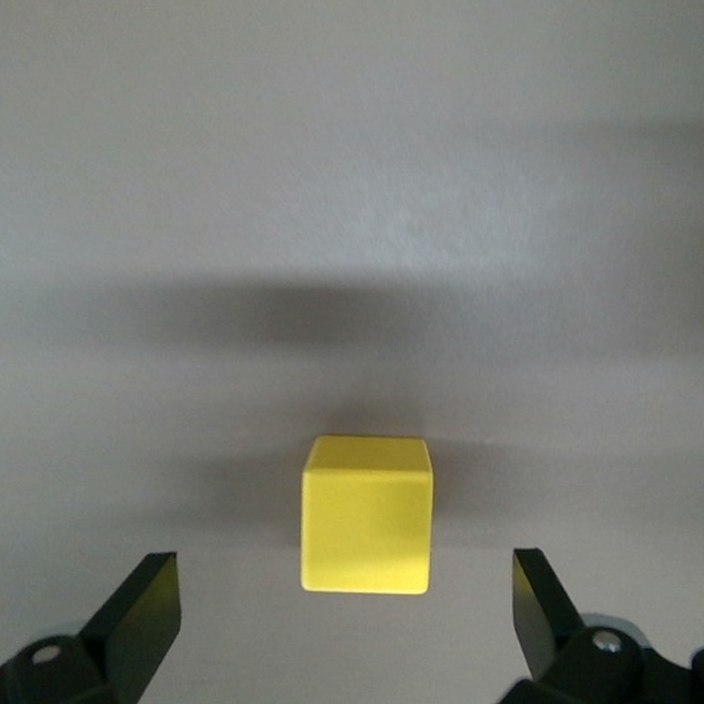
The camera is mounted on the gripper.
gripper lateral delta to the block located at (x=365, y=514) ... 0.2 in to the right
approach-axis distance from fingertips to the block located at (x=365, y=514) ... 2.1 in
